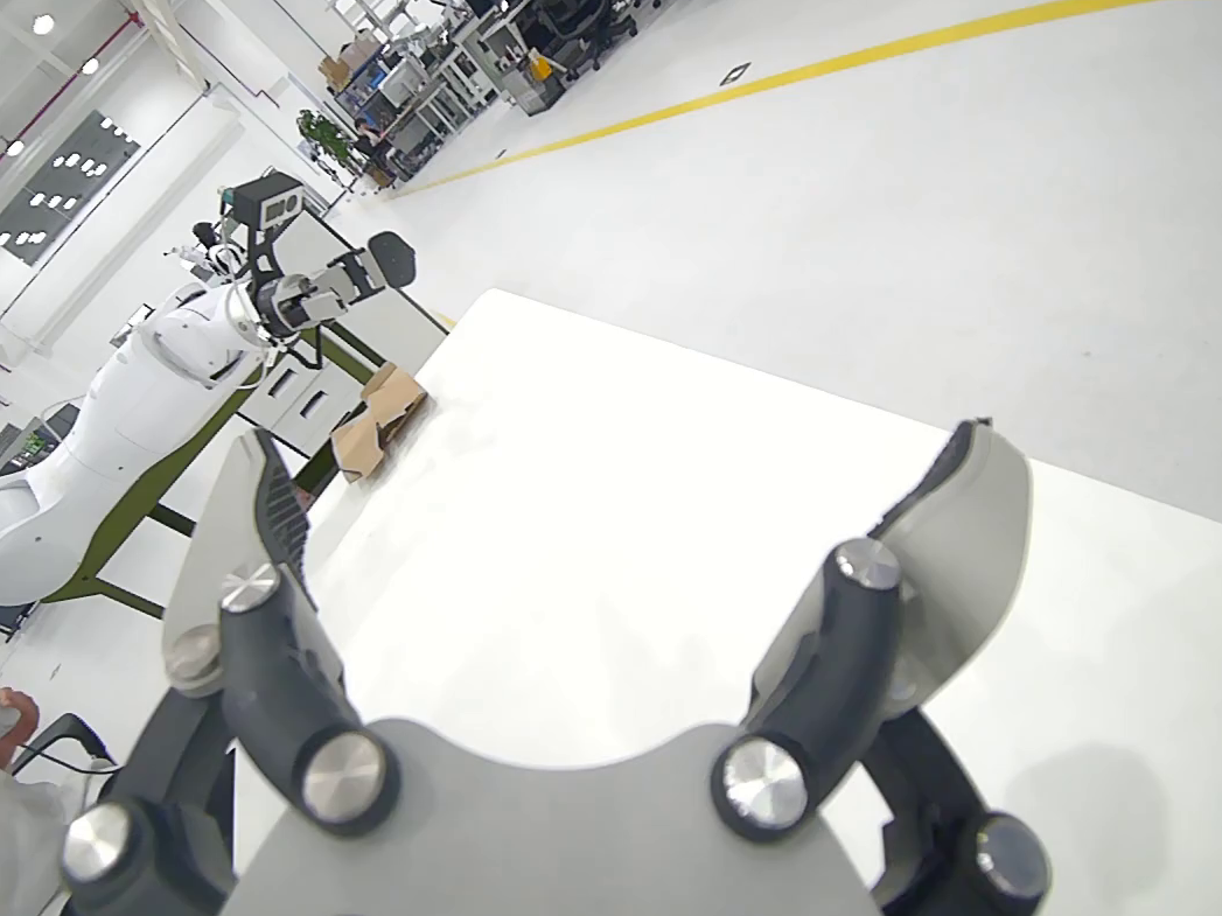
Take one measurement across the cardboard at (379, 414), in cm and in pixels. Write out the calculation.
Physical size ≈ 15.3 cm
Edge pixels: (341, 470), (408, 373)
Size in pixels = √((408 − 341)² + (470 − 373)²) = 118 px
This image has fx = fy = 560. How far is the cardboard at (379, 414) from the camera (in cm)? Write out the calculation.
Depth = focal length × physical size / size in pixels = 560 × 15.3 / 118 = 72.6 cm
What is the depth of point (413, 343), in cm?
164.9
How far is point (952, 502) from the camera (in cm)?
7.5
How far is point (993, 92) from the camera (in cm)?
129.1
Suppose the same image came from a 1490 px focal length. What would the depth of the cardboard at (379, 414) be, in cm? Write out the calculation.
Depth = focal length × physical size / size in pixels = 1490 × 15.3 / 118 = 193.2 cm
